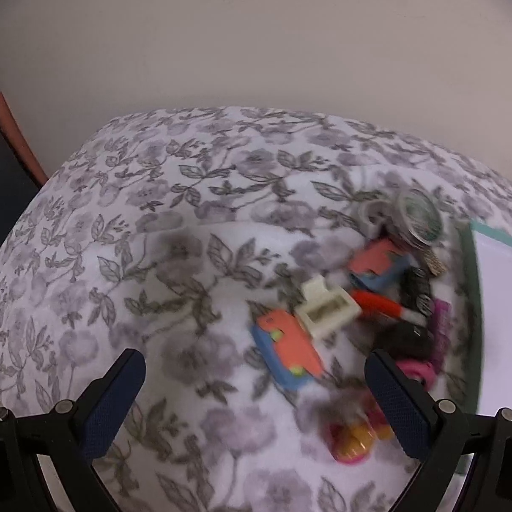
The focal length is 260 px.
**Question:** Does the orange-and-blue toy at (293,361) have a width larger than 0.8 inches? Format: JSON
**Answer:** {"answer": true}

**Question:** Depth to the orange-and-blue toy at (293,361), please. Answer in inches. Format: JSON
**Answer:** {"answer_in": 8.1}

